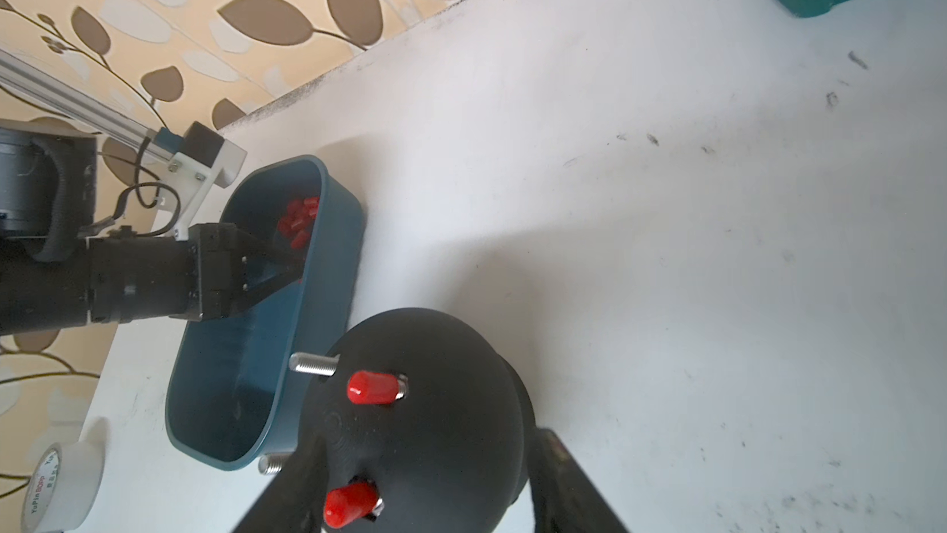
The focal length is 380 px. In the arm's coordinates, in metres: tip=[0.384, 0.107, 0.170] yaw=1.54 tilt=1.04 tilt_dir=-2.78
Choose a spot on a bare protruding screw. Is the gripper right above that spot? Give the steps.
Bare protruding screw: at (319, 365)
Spot straight below the gripper: (582, 451)
Error right in the picture ≈ -0.088 m
Error up in the picture ≈ 0.034 m
Picture right, in the arm's axes = (cos(yaw), sin(yaw)) = (cos(1.54), sin(1.54)) = (0.031, 1.000)
Picture up, in the arm's axes = (-sin(yaw), cos(yaw)) = (-1.000, 0.031)
Move = error right × picture right + error up × picture up = -0.088 × (0.031, 1.000) + 0.034 × (-1.000, 0.031) = (-0.037, -0.087) m
Goal = tip + move = (0.384, 0.107) + (-0.037, -0.087) = (0.347, 0.020) m
Length of the move = √((-0.037)² + (-0.087)²) = 0.095 m
Lined up (within 0.02 m)? 0.095 ≥ 0.02, so no
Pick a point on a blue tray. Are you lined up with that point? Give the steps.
Blue tray: at (235, 396)
Spot straight below the gripper: (582, 451)
Error right in the picture ≈ -0.331 m
Error up in the picture ≈ 0.041 m
Picture right, in the arm's axes = (cos(yaw), sin(yaw)) = (cos(1.54), sin(1.54)) = (0.031, 1.000)
Picture up, in the arm's axes = (-sin(yaw), cos(yaw)) = (-1.000, 0.031)
Move = error right × picture right + error up × picture up = -0.331 × (0.031, 1.000) + 0.041 × (-1.000, 0.031) = (-0.051, -0.330) m
Goal = tip + move = (0.384, 0.107) + (-0.051, -0.330) = (0.333, -0.223) m
Length of the move = √((-0.051)² + (-0.330)²) = 0.334 m
Lined up (within 0.02 m)? 0.334 ≥ 0.02, so no
